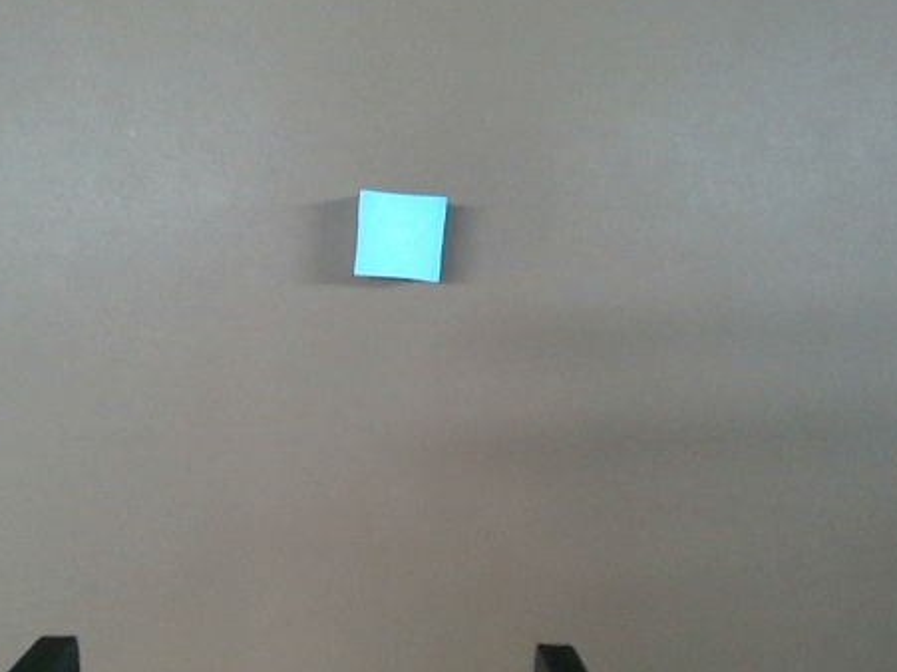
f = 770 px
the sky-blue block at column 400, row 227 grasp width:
5.9 centimeters
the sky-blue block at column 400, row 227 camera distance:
54.5 centimeters
